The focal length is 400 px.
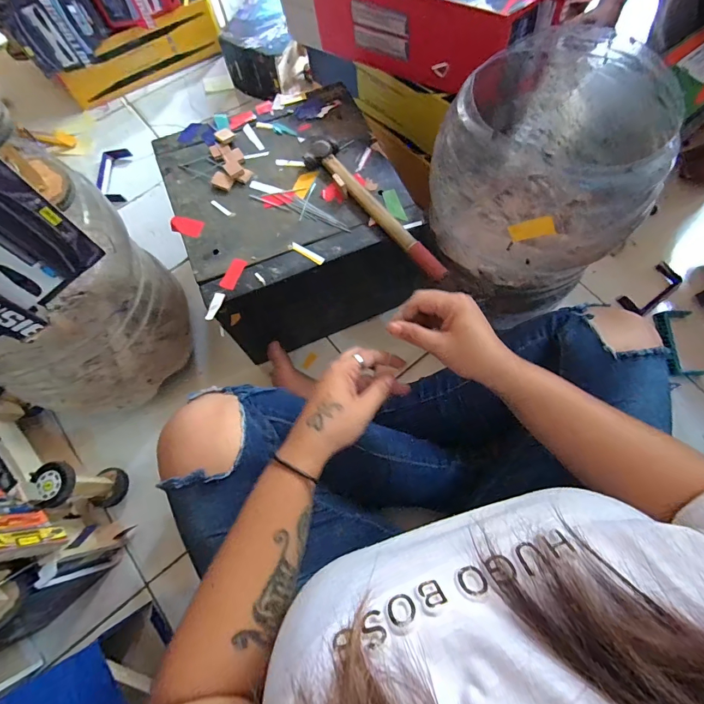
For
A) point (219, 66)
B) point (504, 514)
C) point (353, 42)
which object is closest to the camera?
point (504, 514)

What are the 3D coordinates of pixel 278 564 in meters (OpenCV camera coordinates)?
(-0.055, 0.162, 0.313)

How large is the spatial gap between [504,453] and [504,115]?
445mm

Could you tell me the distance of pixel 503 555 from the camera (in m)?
0.23

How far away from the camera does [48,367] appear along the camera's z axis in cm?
44.3

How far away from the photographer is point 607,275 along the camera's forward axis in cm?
67.2

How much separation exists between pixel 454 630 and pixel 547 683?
0.04 metres

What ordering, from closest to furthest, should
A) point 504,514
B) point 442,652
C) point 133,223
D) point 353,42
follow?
point 442,652 < point 504,514 < point 353,42 < point 133,223

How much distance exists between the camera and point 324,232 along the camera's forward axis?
474mm

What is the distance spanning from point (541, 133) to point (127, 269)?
558 millimetres

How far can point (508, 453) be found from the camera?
463 millimetres

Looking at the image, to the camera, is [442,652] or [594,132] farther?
[594,132]

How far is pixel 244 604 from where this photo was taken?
301 mm

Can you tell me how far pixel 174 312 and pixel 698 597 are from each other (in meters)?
0.58

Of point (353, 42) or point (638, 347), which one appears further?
point (353, 42)

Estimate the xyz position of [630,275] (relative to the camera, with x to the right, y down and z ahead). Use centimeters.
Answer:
(48.6, -13.5, 66.4)

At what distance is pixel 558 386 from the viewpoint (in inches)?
13.44

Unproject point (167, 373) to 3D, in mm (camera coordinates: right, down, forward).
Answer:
(-259, 29, 572)

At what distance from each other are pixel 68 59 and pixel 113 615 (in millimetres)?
889

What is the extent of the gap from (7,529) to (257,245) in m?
0.37

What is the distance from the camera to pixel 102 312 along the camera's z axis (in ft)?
1.46

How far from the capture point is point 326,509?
0.42 metres

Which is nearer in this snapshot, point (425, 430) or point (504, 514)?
point (504, 514)
